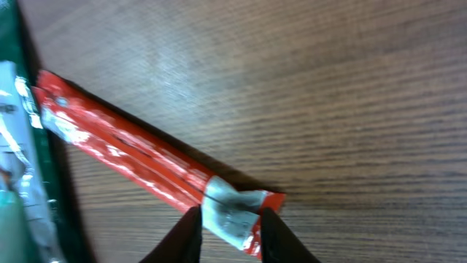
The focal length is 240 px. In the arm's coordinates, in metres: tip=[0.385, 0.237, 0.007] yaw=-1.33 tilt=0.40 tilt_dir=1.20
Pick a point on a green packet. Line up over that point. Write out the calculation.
Green packet: pixel (28, 164)
Where the gripper would land: (237, 206)
Offset right in the image ≈ -0.131 m
Offset up in the image ≈ 0.004 m
Image right, in the arm's axes = (cos(yaw), sin(yaw)) = (cos(-1.33), sin(-1.33)) = (0.238, -0.971)
Image up, in the arm's axes = (-sin(yaw), cos(yaw)) = (0.971, 0.238)
Move = offset right · image right + offset up · image up = -0.131 · (0.238, -0.971) + 0.004 · (0.971, 0.238) = (-0.027, 0.128) m
New position = tip + move = (0.385, 0.237) + (-0.027, 0.128) = (0.358, 0.365) m
Distance to move = √((-0.027)² + 0.128²) = 0.131 m
Already lined up (within 0.02 m)? 0.131 ≥ 0.02, so no
